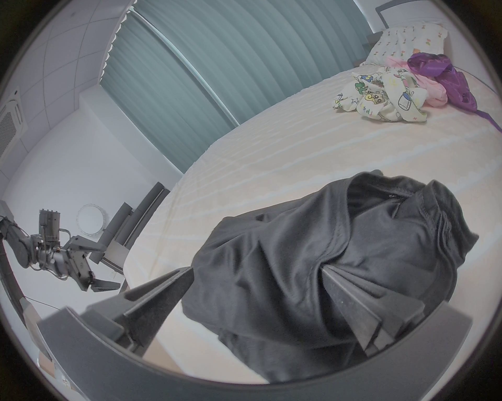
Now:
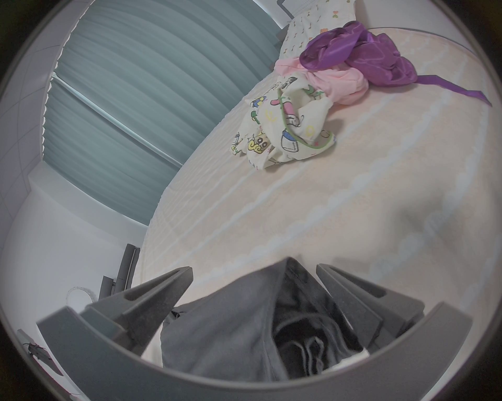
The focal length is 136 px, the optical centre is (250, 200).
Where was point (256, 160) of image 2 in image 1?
[373, 107]
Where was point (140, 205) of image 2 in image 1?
[183, 150]
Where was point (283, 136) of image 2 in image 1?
[402, 95]
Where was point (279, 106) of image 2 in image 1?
[400, 79]
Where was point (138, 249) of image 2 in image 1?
[166, 189]
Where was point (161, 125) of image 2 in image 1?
[232, 80]
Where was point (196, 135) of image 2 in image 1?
[263, 101]
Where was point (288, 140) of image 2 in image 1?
[405, 99]
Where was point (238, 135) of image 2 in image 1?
[341, 95]
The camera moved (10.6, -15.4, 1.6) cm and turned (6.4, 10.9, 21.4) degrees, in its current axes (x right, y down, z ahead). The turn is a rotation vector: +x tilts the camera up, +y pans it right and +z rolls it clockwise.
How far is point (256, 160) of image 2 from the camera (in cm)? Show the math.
Match in image 1: (373, 107)
Lens distortion: too large to triangulate
Depth ≈ 20.3 cm
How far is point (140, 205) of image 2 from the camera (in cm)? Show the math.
Match in image 1: (183, 150)
Lens distortion: too large to triangulate
Depth ≈ 181.0 cm
